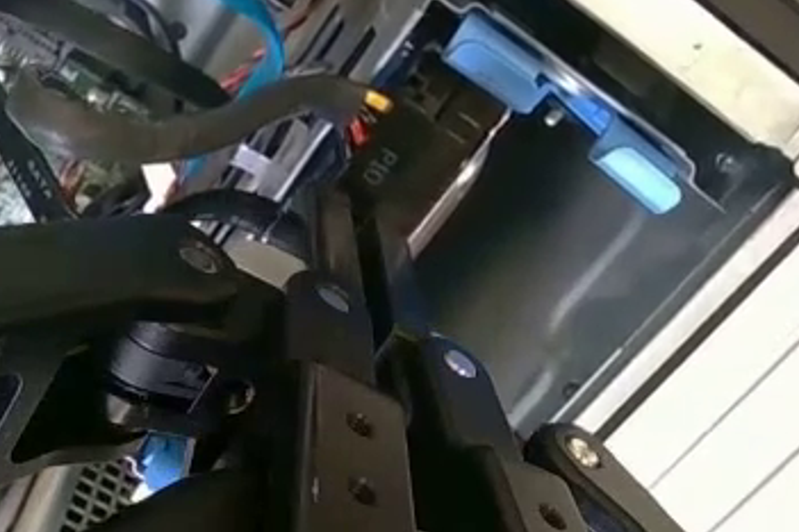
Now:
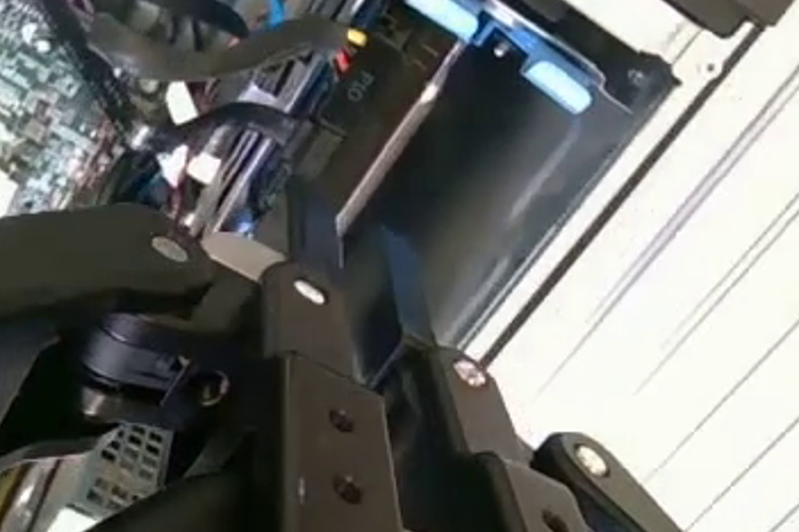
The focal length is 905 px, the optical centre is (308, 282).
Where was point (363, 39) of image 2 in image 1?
[385, 105]
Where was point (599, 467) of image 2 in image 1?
on the gripper
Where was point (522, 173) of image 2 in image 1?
[568, 266]
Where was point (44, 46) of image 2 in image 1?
out of view
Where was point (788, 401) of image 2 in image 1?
out of view
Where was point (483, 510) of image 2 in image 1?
on the gripper
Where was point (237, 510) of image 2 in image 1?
on the gripper
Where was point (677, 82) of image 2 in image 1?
out of view
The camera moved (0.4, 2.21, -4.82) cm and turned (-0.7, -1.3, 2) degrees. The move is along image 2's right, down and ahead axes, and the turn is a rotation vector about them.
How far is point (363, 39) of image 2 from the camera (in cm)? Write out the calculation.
Match in image 1: (385, 105)
Lens distortion: small
Corrected for the turn = (385, 105) rotated by (0.7, 1.3, -2) degrees = (399, 90)
Disparity in y = 90 - 39 = 51 px
Pixels from centre = 90 - 282 = -192 px
Depth = (focal length * move down - pixels from centre * move ahead) / disparity = (905 * 2.21 - (-192) * (-4.82)) / 51 = (2000.05 - 925.44) / 51 = 1074.61 / 51 = 21.1 cm
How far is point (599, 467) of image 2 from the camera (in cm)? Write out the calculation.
Match in image 1: it moves with the camera, so can't triangulate
Depth by eye ~ 11.9 cm
